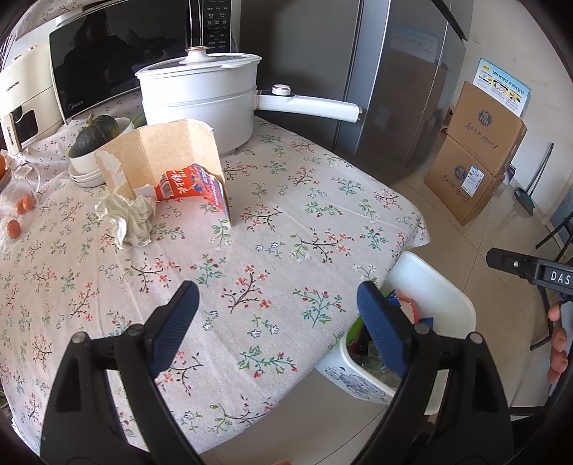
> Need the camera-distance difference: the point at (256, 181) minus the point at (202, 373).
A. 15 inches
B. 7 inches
B
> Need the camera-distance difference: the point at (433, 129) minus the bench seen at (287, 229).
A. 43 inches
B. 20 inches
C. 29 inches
B
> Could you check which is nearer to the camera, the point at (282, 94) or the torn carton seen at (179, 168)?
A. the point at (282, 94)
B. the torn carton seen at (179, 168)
B
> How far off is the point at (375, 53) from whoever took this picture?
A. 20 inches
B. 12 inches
B
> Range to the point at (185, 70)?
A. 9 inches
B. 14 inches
A
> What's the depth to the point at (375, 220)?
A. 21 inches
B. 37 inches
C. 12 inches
C
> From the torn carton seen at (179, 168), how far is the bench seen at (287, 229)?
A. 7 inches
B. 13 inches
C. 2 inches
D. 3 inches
A
